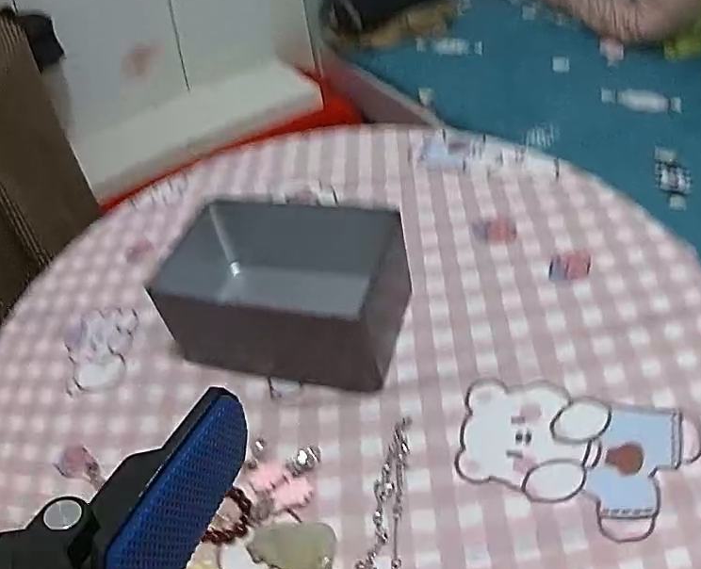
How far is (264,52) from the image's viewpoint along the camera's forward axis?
1.52 m

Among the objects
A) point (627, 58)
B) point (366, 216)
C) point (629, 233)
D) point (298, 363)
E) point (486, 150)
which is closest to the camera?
point (298, 363)

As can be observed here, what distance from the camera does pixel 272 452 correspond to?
32.3 centimetres

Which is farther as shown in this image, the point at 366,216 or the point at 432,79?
the point at 432,79

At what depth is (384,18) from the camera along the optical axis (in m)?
1.31

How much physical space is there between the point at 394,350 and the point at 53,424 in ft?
0.80

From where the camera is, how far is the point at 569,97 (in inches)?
42.05

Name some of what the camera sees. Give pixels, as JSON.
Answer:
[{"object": "chain", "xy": [386, 511]}]

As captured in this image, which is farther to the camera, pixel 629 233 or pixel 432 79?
pixel 432 79

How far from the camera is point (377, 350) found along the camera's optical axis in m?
0.32

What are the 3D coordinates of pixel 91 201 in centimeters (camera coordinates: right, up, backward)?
(-54.8, 15.7, -112.5)

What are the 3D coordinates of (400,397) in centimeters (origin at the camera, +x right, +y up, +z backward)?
(2.8, -6.5, -33.5)

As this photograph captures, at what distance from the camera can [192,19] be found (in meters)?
1.37

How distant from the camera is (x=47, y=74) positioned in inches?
50.08

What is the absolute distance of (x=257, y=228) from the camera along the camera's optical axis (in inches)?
15.85

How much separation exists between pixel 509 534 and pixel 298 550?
0.346ft

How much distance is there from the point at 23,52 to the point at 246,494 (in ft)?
3.19

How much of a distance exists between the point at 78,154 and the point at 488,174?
120.9 centimetres
